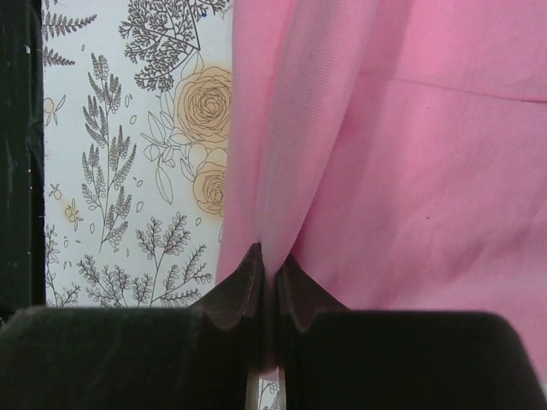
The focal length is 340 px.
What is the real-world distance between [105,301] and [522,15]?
0.249 metres

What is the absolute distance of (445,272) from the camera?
148 mm

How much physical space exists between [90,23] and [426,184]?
0.191 m

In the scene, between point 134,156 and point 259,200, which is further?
point 134,156

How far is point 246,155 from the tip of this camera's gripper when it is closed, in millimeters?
45

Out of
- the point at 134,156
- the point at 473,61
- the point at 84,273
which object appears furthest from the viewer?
the point at 84,273

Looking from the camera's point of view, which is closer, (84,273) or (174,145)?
(174,145)

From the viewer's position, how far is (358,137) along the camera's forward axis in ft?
0.481

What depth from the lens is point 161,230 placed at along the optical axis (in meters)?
0.187

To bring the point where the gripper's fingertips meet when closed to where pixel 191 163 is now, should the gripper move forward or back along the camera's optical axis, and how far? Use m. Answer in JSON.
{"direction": "forward", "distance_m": 0.027}

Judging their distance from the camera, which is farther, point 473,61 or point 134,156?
point 134,156

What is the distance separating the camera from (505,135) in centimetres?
13.4

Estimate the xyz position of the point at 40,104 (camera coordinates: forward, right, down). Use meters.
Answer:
(0.197, -0.138, -0.062)

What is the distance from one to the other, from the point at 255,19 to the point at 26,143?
163 mm

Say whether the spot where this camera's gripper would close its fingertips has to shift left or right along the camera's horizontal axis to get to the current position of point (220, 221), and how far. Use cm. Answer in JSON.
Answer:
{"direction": "left", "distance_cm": 2.6}

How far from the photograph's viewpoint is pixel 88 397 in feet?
0.096

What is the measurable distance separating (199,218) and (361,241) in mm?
84

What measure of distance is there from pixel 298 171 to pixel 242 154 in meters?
0.035

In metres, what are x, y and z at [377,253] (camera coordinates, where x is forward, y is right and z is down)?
(0.153, 0.047, 0.020)

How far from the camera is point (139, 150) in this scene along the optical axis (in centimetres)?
18.3

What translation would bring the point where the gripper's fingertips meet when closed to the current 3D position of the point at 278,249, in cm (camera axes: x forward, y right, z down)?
(-2.1, 0.3, -0.4)

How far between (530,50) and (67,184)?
23.7 centimetres

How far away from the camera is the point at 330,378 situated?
0.030m

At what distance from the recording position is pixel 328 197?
15.3 cm

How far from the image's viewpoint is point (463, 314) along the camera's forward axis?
0.034 metres

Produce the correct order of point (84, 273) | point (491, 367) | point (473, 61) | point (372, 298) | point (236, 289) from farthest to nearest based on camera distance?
point (84, 273) > point (372, 298) > point (473, 61) > point (236, 289) > point (491, 367)

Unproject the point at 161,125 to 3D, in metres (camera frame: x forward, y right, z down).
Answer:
(0.177, -0.059, -0.044)
